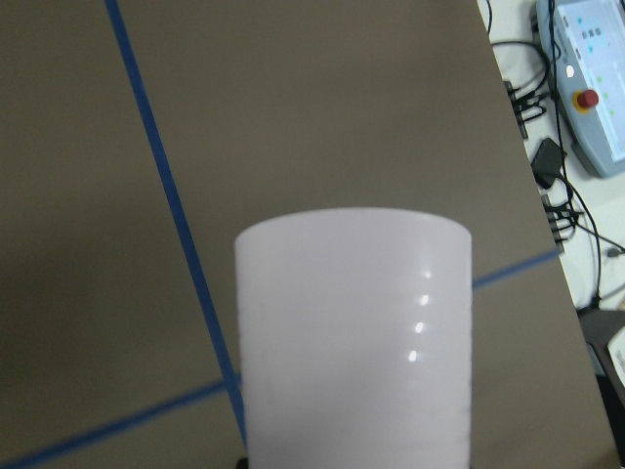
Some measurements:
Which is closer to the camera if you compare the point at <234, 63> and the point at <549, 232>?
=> the point at <234, 63>
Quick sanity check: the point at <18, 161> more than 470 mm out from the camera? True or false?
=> false
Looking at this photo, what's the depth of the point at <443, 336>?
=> ~106 mm
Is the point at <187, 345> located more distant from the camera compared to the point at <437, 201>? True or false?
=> false
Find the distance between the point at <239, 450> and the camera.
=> ~380 mm
